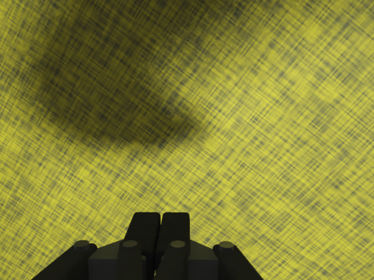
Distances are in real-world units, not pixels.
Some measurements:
The segment joining the spot at <156, 72> and the spot at <317, 163> has a length of five inches.
From the viewpoint of this photo, the spot at <332, 135> is eight inches away.
The spot at <317, 163> is at a depth of nine inches.
